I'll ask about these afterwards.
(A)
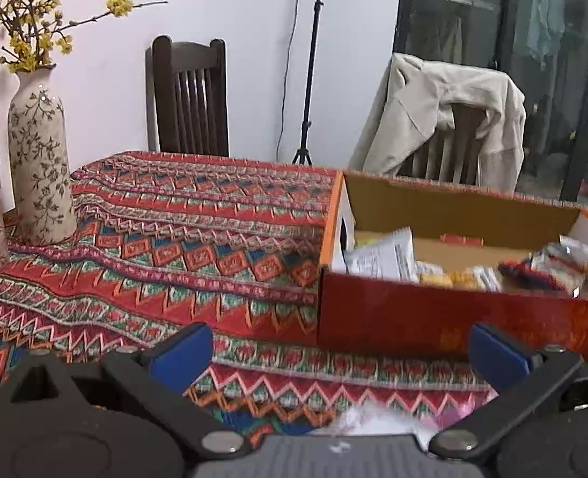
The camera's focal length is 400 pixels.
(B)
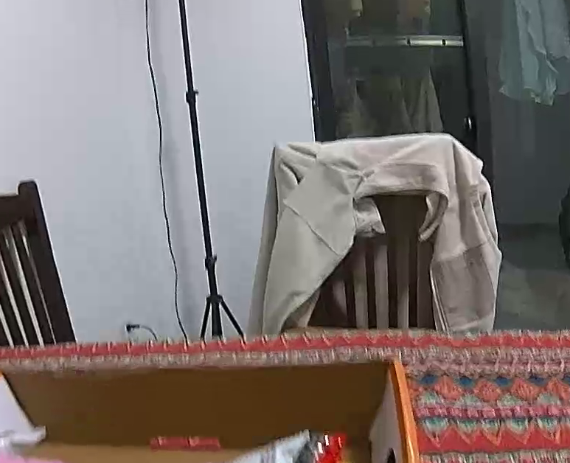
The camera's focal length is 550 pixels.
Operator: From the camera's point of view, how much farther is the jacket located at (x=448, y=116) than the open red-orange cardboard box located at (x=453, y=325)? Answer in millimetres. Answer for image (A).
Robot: 954 mm.
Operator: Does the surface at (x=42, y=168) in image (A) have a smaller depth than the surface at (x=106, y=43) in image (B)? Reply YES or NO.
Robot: YES.
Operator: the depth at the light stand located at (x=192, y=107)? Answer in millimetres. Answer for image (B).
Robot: 1744 mm.
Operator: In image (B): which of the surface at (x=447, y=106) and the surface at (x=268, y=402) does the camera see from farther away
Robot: The surface at (x=447, y=106).
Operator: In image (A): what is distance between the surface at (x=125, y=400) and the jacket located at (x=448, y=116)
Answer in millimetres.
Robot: 1332 mm.
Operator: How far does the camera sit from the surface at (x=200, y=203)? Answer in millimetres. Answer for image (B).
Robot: 1819 mm.
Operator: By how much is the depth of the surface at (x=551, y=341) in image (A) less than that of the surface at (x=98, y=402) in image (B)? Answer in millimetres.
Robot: 142 mm.
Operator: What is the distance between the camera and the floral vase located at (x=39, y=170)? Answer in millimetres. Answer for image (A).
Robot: 357 mm.
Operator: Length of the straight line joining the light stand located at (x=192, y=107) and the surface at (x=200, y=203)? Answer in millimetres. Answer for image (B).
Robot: 326 mm.
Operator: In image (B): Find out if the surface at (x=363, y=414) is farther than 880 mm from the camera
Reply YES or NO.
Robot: NO.
